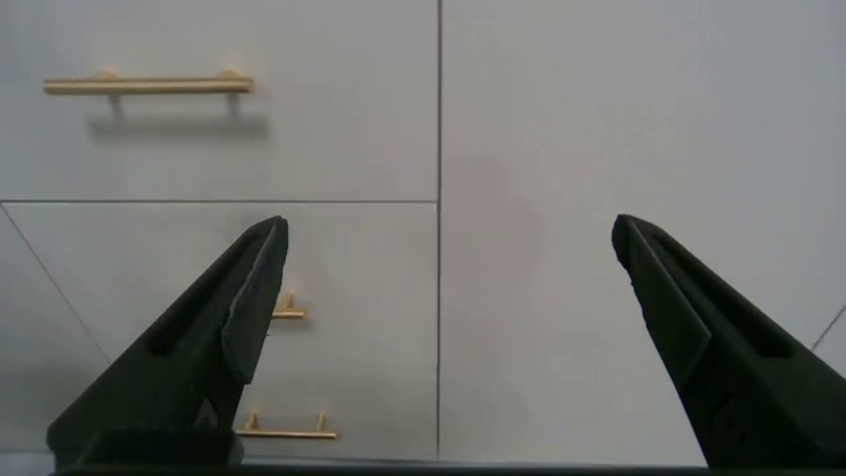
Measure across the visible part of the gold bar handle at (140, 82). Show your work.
Actual size ≈ 14.5 cm
Edges: (44, 84), (253, 81)
Size in the image = sqrt((253 - 44)^2 + (84 - 81)^2) = 209 px
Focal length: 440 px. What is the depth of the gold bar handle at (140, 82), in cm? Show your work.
Distance from the camera = focal length * actual size / size in the image = 440 * 14.5 / 209 = 30.5 cm
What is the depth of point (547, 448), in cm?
70.4
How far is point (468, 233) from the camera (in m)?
0.42
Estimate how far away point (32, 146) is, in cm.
35.3
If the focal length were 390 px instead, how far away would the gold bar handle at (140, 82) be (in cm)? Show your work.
Distance from the camera = focal length * actual size / size in the image = 390 * 14.5 / 209 = 27.1 cm
